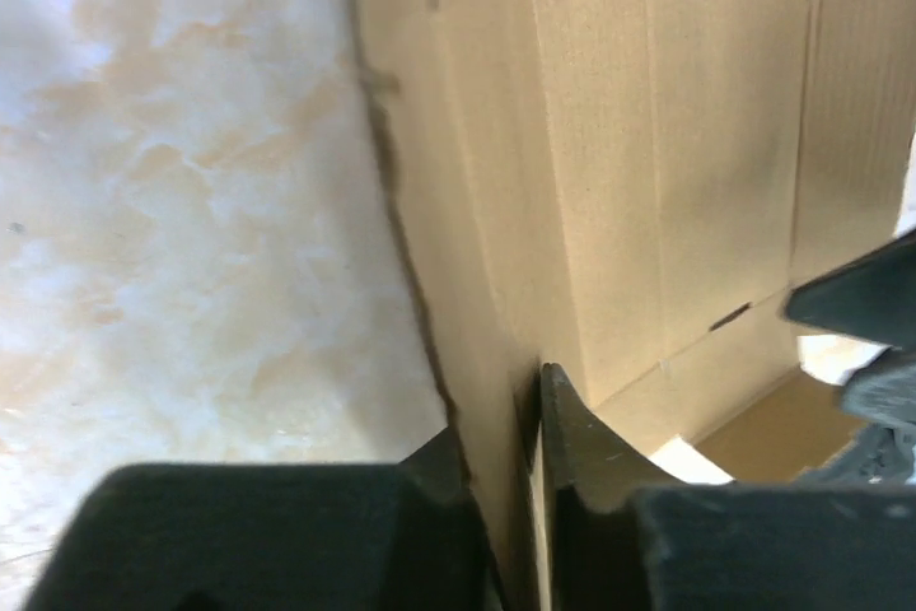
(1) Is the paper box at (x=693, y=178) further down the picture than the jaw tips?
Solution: no
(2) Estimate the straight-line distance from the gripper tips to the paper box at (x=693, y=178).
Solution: 0.143 m
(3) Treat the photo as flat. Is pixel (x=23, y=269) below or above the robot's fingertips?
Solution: above
